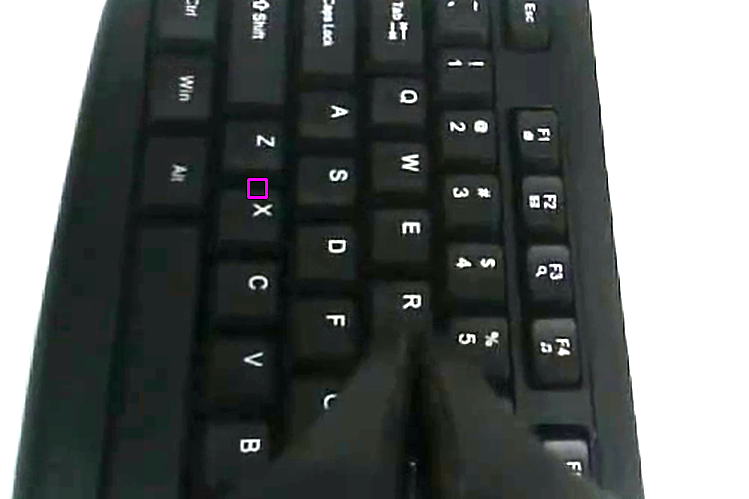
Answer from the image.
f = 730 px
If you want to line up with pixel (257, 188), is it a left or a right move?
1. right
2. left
2.
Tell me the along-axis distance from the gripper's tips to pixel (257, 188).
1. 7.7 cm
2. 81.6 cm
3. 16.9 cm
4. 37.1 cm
1.
